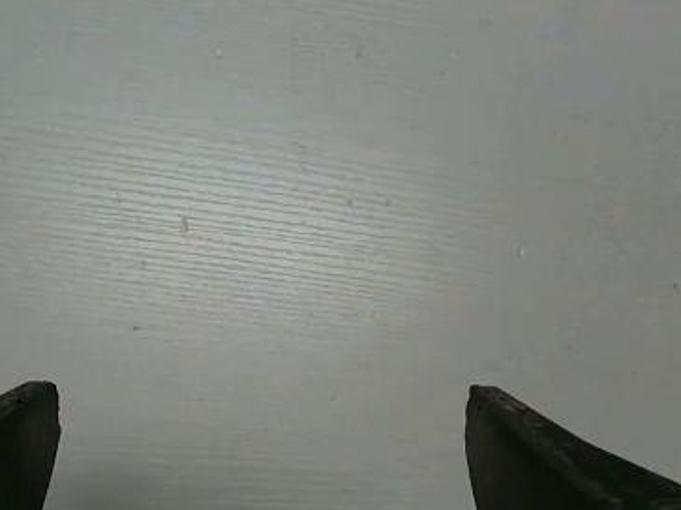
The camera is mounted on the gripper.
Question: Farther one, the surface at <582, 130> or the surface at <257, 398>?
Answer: Looks like the surface at <582, 130>.

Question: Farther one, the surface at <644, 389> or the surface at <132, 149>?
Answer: Looks like the surface at <644, 389>.

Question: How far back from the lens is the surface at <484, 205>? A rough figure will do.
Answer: Close to 375 mm.

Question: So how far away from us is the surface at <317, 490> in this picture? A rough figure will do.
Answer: The camera is 336 mm from the surface at <317, 490>.

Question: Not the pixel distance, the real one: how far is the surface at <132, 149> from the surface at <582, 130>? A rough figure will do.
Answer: Estimated: 227 mm.

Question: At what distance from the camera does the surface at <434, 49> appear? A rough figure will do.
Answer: 378 mm, roughly.

